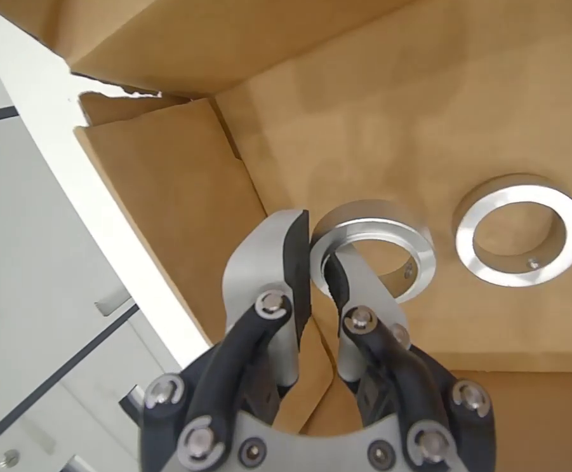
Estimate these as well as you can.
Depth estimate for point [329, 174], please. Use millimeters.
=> roughly 155 millimeters
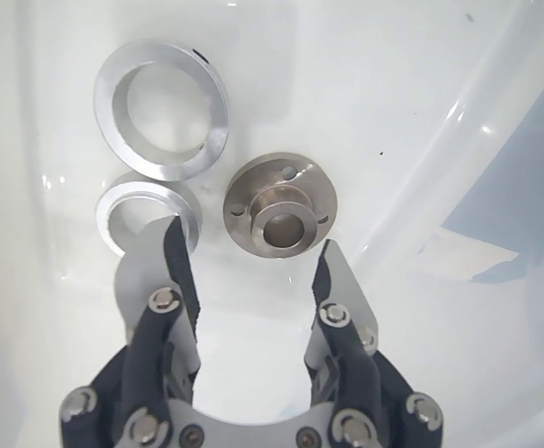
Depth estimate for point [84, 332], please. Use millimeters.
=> roughly 177 millimeters
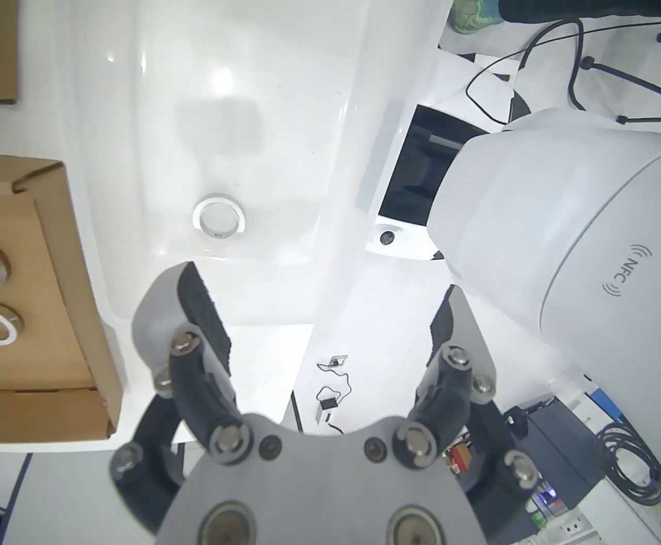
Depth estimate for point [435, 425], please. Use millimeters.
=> roughly 65 millimeters
